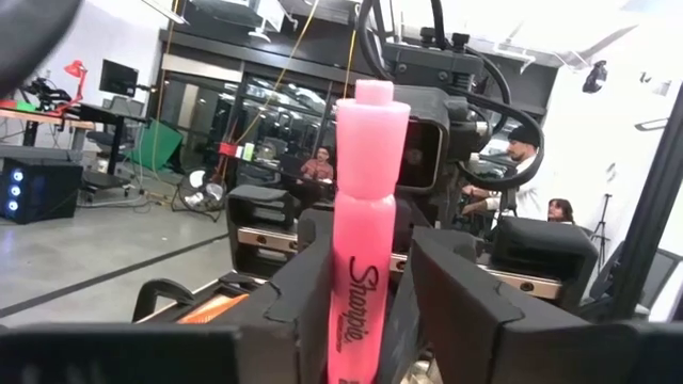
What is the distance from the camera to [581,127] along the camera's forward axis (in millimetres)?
4512

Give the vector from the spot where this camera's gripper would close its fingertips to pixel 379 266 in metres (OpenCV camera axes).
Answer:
(0.000, 0.001, -0.013)

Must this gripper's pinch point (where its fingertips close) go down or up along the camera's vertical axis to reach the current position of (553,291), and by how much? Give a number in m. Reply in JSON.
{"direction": "down", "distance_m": 0.027}

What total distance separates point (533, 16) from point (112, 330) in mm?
4972

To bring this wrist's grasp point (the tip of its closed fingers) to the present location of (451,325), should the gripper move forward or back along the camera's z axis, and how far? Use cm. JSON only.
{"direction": "back", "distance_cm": 3.1}

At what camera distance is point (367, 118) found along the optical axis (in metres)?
0.082

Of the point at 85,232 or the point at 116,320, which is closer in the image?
the point at 116,320

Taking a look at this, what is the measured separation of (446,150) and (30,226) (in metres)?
3.731

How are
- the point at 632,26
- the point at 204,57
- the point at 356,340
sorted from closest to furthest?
the point at 356,340
the point at 632,26
the point at 204,57

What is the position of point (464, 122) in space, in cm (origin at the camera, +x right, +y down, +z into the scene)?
(6.2, -3.8, 17.7)

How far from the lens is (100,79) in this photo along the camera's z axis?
360.2 cm

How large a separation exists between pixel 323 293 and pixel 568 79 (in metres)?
5.857

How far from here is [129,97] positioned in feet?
12.949

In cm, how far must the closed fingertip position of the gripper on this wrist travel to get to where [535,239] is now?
8.9

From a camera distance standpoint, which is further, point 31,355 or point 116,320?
point 116,320

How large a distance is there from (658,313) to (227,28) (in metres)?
5.688

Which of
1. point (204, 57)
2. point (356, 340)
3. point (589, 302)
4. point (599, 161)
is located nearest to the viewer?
point (356, 340)

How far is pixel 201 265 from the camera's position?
2.972 m

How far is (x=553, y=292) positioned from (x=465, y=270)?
0.111 meters

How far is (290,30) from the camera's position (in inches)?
199.08

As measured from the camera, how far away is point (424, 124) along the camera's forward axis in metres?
0.163

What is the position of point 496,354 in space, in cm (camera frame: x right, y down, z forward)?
(2.7, 2.8, 6.0)

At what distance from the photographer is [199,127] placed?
16.385ft

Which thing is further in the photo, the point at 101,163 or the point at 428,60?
the point at 101,163

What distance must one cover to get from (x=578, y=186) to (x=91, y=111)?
19.161 ft

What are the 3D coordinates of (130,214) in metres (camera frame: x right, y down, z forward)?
(-2.317, 0.213, 3.732)

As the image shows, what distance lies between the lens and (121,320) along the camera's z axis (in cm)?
194.9
